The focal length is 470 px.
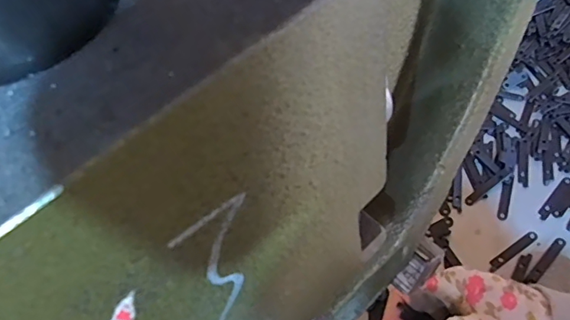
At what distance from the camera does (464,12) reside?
0.15 metres

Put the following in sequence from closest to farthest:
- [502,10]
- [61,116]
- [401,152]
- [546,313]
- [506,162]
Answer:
[61,116], [502,10], [401,152], [546,313], [506,162]

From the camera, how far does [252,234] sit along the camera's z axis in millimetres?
103

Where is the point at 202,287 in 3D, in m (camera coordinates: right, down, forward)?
(-0.017, 0.026, 0.101)

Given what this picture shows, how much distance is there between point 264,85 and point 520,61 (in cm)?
51.8

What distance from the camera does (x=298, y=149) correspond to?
0.10 metres

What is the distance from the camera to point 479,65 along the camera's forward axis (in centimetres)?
15.0

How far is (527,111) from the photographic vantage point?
0.47m

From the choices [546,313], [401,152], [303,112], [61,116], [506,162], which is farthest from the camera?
[506,162]

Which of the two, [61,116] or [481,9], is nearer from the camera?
[61,116]

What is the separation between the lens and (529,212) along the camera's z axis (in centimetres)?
41.1

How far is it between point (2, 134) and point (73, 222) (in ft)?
0.05

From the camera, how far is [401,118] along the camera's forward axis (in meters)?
0.18

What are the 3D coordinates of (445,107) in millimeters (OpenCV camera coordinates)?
(57, -19, 164)

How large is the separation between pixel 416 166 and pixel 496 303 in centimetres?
15.4

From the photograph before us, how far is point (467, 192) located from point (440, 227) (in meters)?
0.04

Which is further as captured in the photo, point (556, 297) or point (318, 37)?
point (556, 297)

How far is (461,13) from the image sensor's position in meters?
0.15

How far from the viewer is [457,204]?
427 mm

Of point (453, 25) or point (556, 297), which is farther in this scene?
point (556, 297)

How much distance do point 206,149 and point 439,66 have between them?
112mm

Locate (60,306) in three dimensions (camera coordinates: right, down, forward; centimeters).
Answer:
(-3.3, 2.2, 7.4)

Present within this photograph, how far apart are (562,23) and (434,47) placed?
0.47 metres
